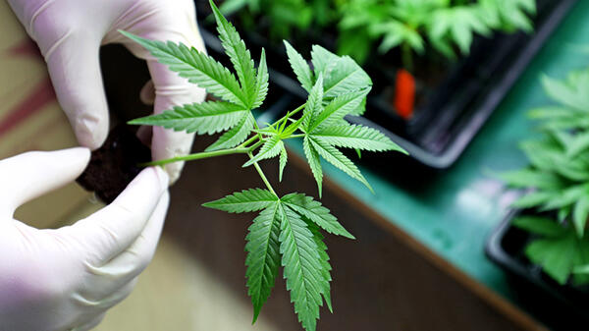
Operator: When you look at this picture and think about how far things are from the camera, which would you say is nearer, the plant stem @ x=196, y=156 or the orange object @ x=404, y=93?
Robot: The plant stem
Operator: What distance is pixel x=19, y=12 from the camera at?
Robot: Roughly 0.402 metres
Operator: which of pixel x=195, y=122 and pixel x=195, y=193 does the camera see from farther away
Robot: Pixel x=195, y=193
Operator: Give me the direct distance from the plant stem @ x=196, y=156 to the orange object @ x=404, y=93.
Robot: Roughly 0.252 metres
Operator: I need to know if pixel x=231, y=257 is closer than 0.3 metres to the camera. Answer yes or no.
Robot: No
